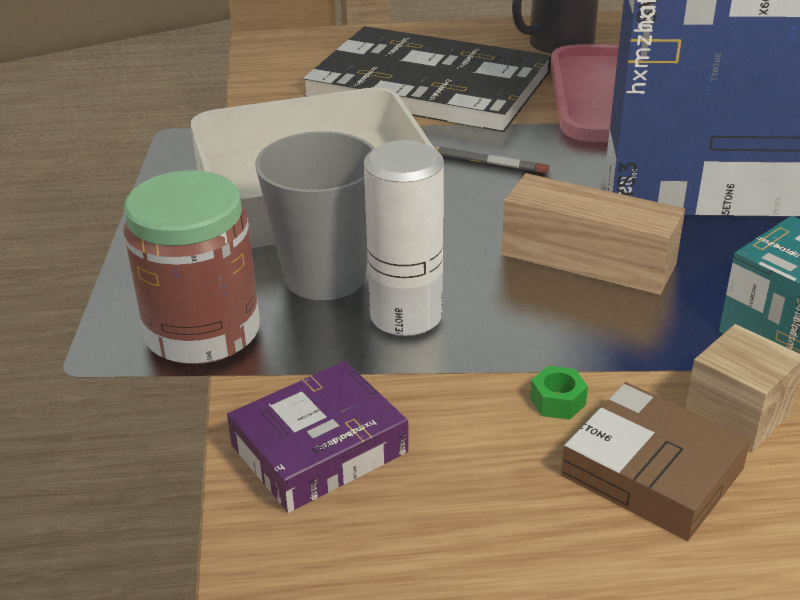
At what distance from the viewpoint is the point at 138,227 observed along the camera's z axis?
2.286 feet

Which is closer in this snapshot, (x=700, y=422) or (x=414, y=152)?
(x=700, y=422)

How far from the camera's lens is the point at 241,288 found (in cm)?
73.7

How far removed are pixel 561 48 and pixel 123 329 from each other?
0.597 meters

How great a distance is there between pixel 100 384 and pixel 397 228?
1503mm

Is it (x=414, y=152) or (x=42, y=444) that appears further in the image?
(x=42, y=444)

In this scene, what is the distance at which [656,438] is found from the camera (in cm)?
65.1

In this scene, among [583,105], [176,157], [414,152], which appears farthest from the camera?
[583,105]

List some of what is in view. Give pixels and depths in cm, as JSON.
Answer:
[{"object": "box", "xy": [655, 459], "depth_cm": 63.7}, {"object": "pencil", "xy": [493, 159], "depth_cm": 97.5}]

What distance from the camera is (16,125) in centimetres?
298.6

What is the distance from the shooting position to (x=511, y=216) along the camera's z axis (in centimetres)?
83.6

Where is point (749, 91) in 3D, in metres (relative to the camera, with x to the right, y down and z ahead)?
(0.270, -0.161, 0.836)

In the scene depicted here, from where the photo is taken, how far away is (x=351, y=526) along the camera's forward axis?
2.083 ft

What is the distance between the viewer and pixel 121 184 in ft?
8.904

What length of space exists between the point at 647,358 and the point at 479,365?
0.385 feet

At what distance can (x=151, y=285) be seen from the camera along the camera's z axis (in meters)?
0.716

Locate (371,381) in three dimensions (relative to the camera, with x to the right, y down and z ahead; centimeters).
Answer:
(-1.9, 5.6, 74.0)
